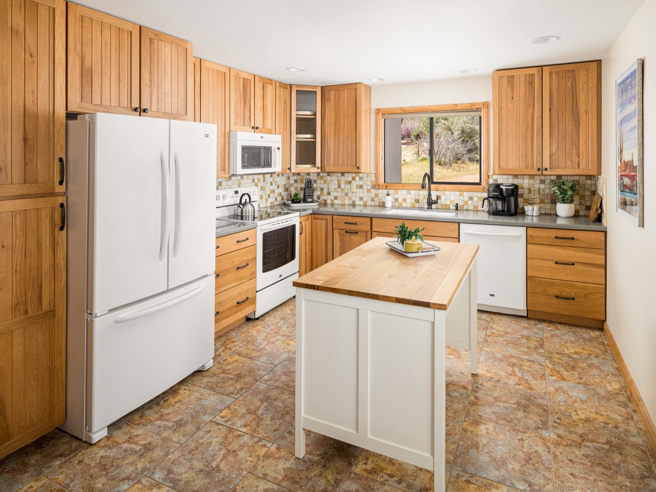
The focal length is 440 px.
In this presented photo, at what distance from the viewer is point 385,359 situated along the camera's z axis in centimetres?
191

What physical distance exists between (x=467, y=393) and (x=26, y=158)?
2756 millimetres

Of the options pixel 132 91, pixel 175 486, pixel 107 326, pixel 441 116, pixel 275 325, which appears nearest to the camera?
pixel 175 486

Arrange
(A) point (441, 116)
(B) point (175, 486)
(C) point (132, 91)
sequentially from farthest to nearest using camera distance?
(A) point (441, 116), (C) point (132, 91), (B) point (175, 486)

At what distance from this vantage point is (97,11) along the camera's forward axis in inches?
101

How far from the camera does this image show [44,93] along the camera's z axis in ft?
7.29

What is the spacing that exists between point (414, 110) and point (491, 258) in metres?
1.94

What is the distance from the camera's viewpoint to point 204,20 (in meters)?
2.84

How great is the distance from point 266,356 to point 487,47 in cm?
298

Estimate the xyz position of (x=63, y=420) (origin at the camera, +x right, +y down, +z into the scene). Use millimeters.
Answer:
(-1422, 939, 2397)

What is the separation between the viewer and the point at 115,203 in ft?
7.53

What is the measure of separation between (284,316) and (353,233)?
1.20 meters

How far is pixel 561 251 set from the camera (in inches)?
151

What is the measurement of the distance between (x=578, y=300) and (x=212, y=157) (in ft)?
10.8

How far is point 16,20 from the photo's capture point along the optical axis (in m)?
2.08

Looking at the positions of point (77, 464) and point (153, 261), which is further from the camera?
point (153, 261)

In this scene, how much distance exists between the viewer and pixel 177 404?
8.74ft

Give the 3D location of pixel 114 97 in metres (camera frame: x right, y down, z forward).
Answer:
(-1.28, -0.89, 2.66)

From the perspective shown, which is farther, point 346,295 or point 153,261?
point 153,261

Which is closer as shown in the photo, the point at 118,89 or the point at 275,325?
the point at 118,89

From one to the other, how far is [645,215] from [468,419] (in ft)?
4.90

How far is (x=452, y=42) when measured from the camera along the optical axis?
10.9ft

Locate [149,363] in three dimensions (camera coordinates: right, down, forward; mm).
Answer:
(-1030, 680, 2560)
